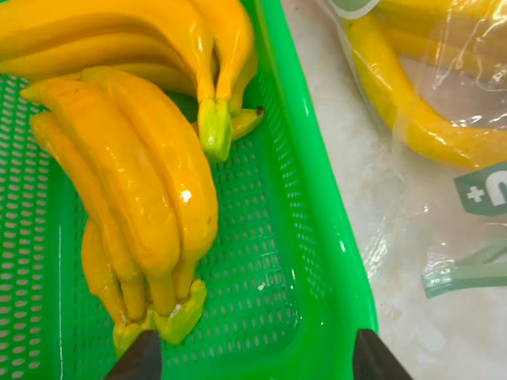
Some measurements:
### In the photo, does the yellow banana at x=445, y=142 lie right or left of the green basket at x=335, y=218?
right

### Which vertical direction in the frame gets the yellow banana at x=445, y=142 over to the green basket at x=335, y=218?
down

